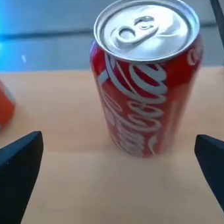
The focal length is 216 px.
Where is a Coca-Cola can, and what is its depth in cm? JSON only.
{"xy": [148, 72], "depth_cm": 11.0}
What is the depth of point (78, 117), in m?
0.232
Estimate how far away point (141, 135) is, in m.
0.158
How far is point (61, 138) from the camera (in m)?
0.221
